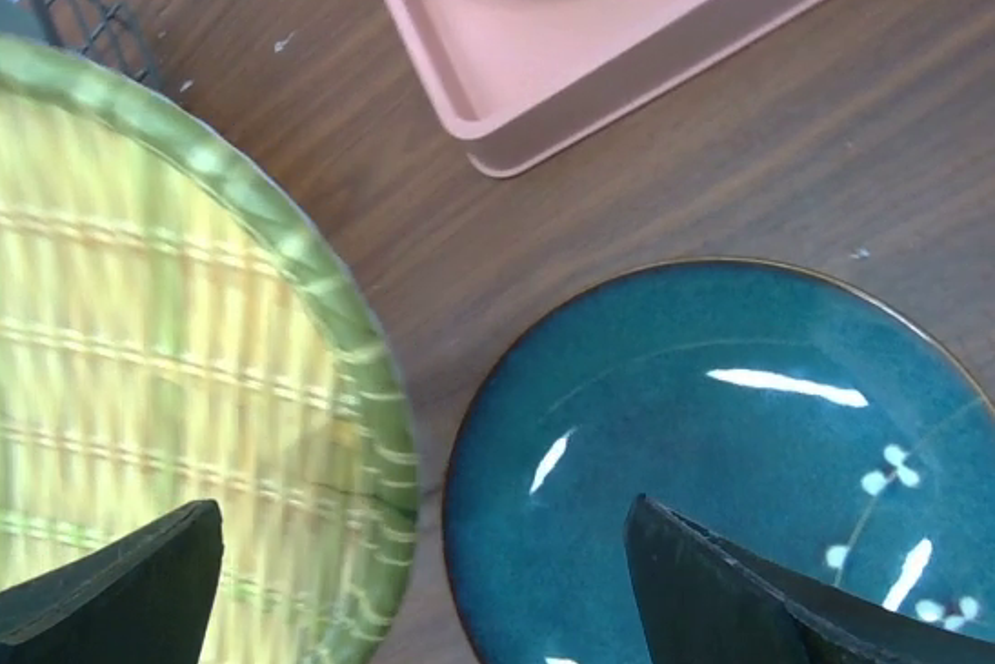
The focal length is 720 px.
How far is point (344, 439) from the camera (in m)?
0.144
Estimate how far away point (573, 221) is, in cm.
32.8
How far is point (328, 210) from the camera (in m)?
0.400
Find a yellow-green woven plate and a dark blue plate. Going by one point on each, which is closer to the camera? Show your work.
Yellow-green woven plate: at (95, 328), depth: about 16.3 cm
Dark blue plate: at (753, 395), depth: about 27.0 cm
Depths: 16.3 < 27.0
Closer: yellow-green woven plate
